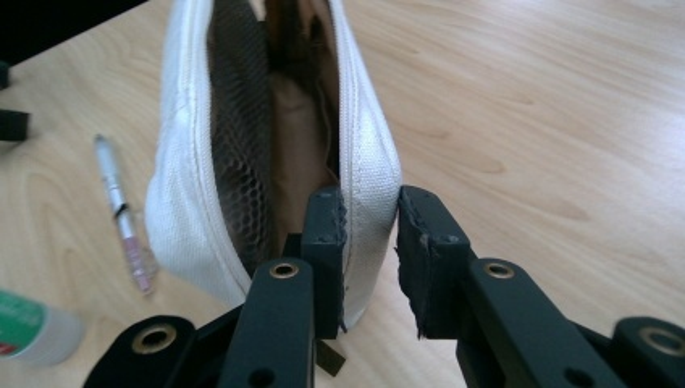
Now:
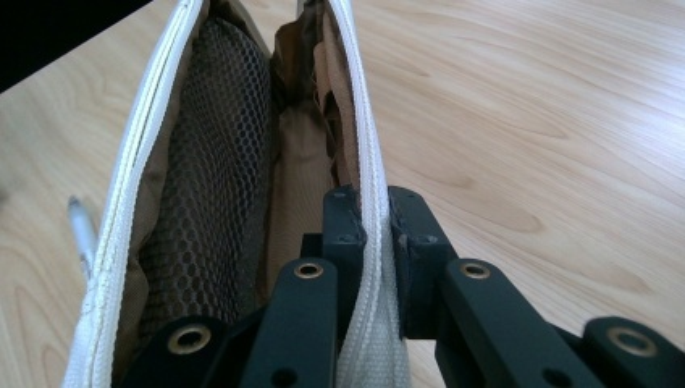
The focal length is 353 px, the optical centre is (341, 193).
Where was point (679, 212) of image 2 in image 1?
[619, 162]
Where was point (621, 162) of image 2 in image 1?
[576, 123]
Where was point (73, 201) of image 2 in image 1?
[98, 137]
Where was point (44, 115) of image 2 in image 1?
[76, 73]
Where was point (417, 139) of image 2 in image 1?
[403, 101]
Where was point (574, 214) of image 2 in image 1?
[532, 161]
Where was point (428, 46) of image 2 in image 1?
[420, 29]
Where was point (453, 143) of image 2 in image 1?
[434, 104]
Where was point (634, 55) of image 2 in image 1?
[596, 43]
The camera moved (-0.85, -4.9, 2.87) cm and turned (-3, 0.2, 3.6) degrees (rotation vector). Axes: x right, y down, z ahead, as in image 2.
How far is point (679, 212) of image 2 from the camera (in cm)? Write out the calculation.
In image 1: (619, 162)
Lens distortion: small
With the camera's turn undone = (619, 162) rotated by (3, -0.2, -3.6) degrees = (616, 126)
Disparity in y = 126 − 212 = -86 px
Pixels from centre = 126 − 193 = -67 px
Depth = (focal length × move down − pixels from centre × move ahead) ÷ disparity = (353 × (-4.9) − (-67) × 2.87) ÷ (-86) = (-1729.7 − (-192.29)) ÷ (-86) = -1537.41 ÷ (-86) = 17.9 cm
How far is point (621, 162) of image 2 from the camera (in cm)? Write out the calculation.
In image 1: (576, 123)
Lens distortion: small
With the camera's turn undone = (576, 123) rotated by (3, -0.2, -3.6) degrees = (572, 89)
Disparity in y = 89 − 162 = -73 px
Pixels from centre = 89 − 193 = -104 px
Depth = (focal length × move down − pixels from centre × move ahead) ÷ disparity = (353 × (-4.9) − (-104) × 2.87) ÷ (-73) = (-1729.7 − (-298.48)) ÷ (-73) = -1431.22 ÷ (-73) = 19.6 cm
